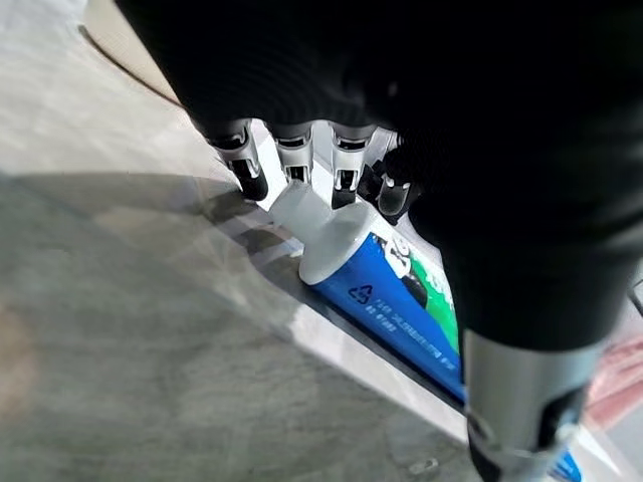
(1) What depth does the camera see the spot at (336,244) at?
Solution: 156 millimeters
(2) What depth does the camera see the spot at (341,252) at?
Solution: 154 millimeters
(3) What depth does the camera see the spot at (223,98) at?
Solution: 71 millimeters
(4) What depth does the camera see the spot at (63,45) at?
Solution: 135 millimeters
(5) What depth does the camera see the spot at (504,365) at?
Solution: 70 millimeters
